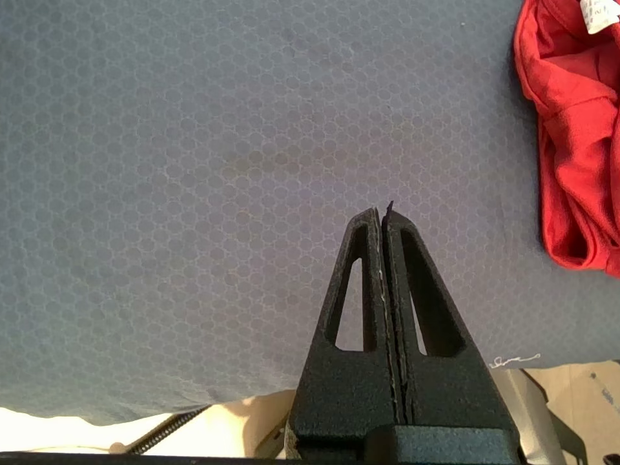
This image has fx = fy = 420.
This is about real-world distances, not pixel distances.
line length point (4, 103) to point (101, 159): 5.0 cm
depth at point (185, 267): 21.3 cm
point (101, 159) camera distance: 20.4 cm
point (134, 339) depth value: 21.7 cm
point (4, 103) depth (from camera): 20.4 cm
